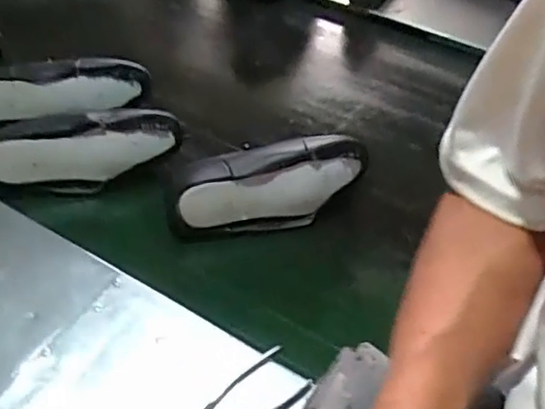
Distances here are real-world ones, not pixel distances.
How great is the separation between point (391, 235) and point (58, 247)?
427 millimetres

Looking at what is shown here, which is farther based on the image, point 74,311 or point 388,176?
point 388,176

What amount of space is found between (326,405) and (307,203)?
32.0 centimetres

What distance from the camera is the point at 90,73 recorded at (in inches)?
36.14

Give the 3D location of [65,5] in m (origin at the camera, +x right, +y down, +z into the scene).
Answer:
(-0.431, -0.414, 1.248)

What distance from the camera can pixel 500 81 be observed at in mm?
368

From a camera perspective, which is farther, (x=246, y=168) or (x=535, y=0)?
(x=246, y=168)

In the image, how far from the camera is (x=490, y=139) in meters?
0.384

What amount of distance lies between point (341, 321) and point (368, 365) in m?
0.170

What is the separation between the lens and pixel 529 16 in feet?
1.126

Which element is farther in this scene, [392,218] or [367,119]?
[367,119]

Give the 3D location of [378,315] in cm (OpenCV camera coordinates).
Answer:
(12.7, 13.2, 72.6)

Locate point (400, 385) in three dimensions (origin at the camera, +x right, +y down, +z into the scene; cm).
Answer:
(6.8, 9.7, 32.6)

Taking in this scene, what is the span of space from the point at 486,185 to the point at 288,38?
901 millimetres

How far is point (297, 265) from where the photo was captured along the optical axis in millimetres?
781

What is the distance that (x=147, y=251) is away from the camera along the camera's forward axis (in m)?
0.762

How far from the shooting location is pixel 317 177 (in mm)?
813

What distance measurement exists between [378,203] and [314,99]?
0.261 metres

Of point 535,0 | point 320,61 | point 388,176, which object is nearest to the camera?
point 535,0

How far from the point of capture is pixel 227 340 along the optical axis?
2.172ft

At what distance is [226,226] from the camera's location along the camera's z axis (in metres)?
0.794

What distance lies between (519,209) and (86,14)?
1.089 meters

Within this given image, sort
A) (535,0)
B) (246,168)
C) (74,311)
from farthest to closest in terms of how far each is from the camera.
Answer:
1. (246,168)
2. (74,311)
3. (535,0)
